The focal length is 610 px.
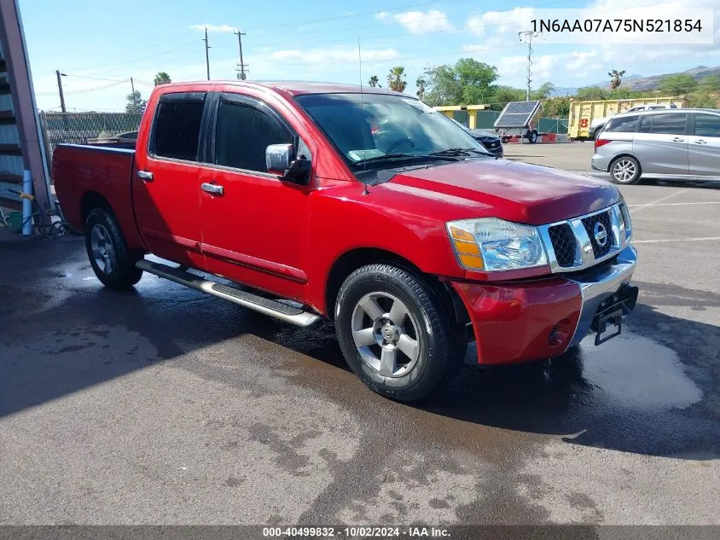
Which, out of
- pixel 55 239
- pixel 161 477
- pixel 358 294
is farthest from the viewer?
pixel 55 239

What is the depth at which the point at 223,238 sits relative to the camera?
4.61 meters

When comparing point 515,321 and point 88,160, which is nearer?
point 515,321

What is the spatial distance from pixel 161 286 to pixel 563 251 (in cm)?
450

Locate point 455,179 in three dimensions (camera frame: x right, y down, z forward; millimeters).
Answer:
(581, -552, 3720)

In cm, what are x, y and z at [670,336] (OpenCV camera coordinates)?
(245, 52, 480)

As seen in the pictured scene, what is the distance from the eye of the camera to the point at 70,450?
329cm

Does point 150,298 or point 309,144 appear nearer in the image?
point 309,144

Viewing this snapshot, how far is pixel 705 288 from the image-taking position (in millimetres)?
5974

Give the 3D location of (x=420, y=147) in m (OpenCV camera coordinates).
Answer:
(0.44, -0.89, 4.43)

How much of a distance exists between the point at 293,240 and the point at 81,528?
2.10m

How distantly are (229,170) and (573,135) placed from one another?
40763 mm

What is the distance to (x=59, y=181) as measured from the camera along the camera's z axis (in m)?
6.59

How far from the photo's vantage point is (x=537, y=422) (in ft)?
11.6

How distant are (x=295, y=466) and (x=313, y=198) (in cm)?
166

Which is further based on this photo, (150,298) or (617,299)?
(150,298)

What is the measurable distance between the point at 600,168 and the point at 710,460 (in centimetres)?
1288

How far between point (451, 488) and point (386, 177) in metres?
1.86

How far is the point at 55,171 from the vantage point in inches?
261

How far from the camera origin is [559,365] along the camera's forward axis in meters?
4.30

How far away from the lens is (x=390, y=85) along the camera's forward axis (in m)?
77.3

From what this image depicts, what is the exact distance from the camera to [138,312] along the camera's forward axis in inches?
221

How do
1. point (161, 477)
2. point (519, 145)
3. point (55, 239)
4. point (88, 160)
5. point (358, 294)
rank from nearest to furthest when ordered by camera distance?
1. point (161, 477)
2. point (358, 294)
3. point (88, 160)
4. point (55, 239)
5. point (519, 145)
